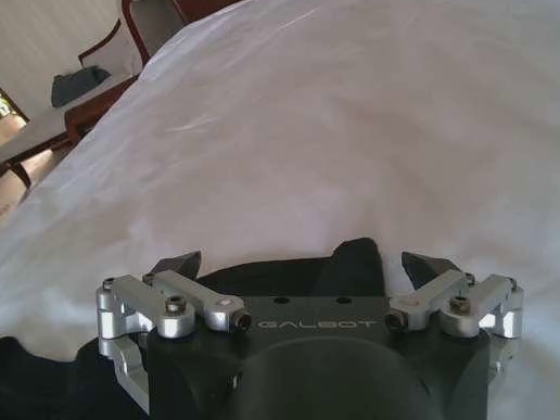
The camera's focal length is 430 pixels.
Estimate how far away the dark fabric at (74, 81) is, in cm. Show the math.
Real size ≈ 43.8 cm
Edges: (51, 95), (100, 68)
Size in pixels = √((100 − 51)² + (95 − 68)²) = 56 px
Distance = focal length × real size ÷ size in pixels = 430 × 43.8 ÷ 56 = 336.3 cm
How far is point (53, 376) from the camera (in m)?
0.287
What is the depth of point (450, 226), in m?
0.232
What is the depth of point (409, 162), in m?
0.288
